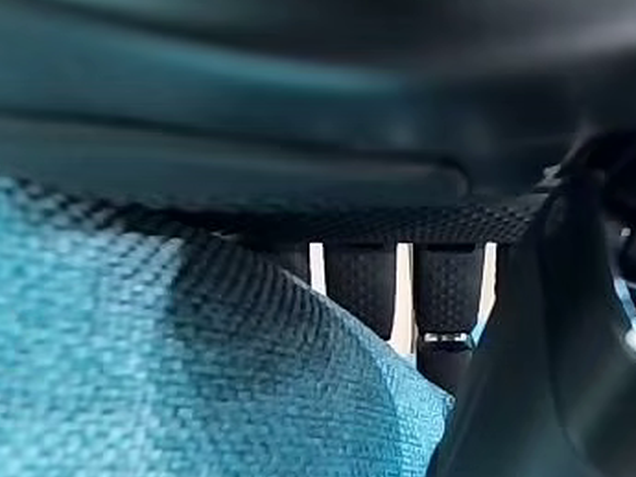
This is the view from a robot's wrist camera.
What depth does the camera see the spot at pixel column 45, row 461 at? No need to be exact.
Answer: The camera is 7 centimeters from the spot at pixel column 45, row 461.
Along the viewing direction, how far away is the spot at pixel column 89, row 223? No need to be exact.
Answer: Close to 8 centimeters.
Guess how far the spot at pixel column 117, row 214 is from the lens. No need to be exact.
Answer: Depth: 8 centimeters.
Can you tell if the spot at pixel column 82, row 245 is more than 4 centimeters away from the camera?
Answer: yes
Not the pixel distance, the real one: how far is the spot at pixel column 82, row 245 from the spot at pixel column 566, row 426? No need to be exact.
Answer: Roughly 6 centimeters in a straight line.
What's the distance to the spot at pixel column 104, row 428 from the camera position? No need to be exact.
Answer: The depth is 7 centimeters.
Depth of the spot at pixel column 566, row 426 from the viewer? No need to be exact.
Answer: 6 centimeters from the camera.
What depth would a depth sensor at the camera report for the spot at pixel column 168, row 426? No need to be exact.
Answer: Estimated at 7 centimeters.
